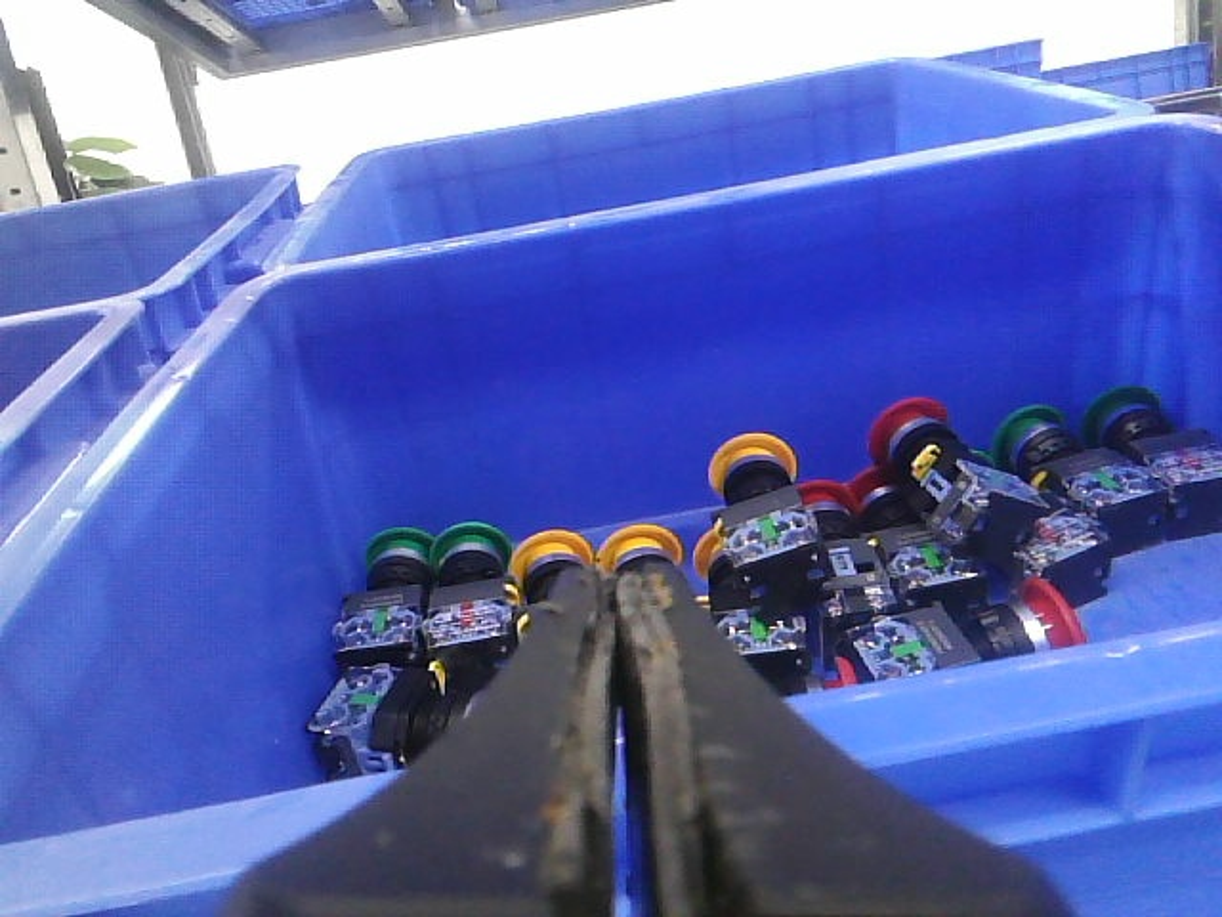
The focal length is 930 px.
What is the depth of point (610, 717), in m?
0.102
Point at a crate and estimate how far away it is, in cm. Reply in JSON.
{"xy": [461, 186], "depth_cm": 72.1}
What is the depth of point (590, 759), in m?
0.082
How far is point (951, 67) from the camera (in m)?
0.631
